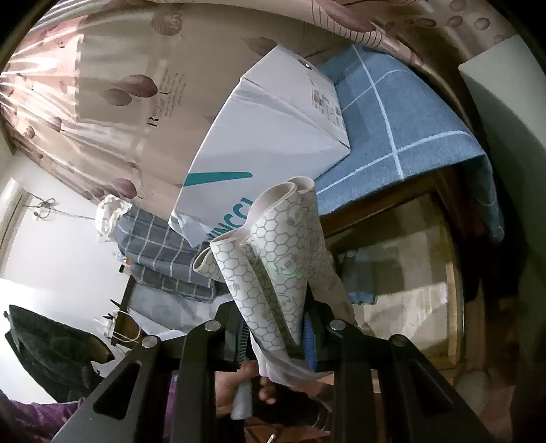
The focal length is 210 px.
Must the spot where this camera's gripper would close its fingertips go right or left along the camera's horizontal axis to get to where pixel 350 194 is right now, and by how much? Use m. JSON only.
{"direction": "right", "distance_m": 0.055}

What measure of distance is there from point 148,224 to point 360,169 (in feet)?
4.039

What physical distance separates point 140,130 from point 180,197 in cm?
54.2

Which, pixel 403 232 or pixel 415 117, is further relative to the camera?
pixel 403 232

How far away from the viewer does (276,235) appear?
8.2cm

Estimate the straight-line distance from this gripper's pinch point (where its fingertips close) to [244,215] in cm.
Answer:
16.6

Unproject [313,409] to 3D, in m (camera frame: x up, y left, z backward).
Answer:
(-0.441, -0.101, -0.376)

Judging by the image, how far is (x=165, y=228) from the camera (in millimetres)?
1118

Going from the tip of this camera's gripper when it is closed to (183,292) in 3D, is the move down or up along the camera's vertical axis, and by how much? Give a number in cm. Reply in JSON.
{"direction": "down", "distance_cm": 31.9}

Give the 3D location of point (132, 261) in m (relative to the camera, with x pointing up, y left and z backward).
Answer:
(-0.173, 0.818, -1.031)

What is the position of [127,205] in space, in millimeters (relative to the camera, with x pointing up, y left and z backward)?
(175, 963, -1155)

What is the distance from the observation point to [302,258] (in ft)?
0.285

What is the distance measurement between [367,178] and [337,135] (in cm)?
5.9

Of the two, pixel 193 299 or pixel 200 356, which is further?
pixel 193 299

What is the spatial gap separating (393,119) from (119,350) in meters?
1.439

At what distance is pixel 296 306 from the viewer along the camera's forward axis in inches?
3.55

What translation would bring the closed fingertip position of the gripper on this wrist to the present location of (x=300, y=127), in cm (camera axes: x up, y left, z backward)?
(12.2, -2.2, -2.7)

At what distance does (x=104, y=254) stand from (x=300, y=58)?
175.0 centimetres

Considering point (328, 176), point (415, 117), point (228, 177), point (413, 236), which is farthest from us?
point (413, 236)

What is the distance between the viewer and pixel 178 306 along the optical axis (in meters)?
1.093

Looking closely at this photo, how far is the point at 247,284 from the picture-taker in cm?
8.4

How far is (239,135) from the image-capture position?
16.8 centimetres

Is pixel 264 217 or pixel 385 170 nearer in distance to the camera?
pixel 264 217

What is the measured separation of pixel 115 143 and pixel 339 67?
2.522 feet

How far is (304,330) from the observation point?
9.0 cm

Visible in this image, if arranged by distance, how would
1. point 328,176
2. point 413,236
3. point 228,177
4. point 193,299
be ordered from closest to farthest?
point 328,176 → point 228,177 → point 413,236 → point 193,299

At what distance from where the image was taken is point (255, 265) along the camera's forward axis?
0.292 ft
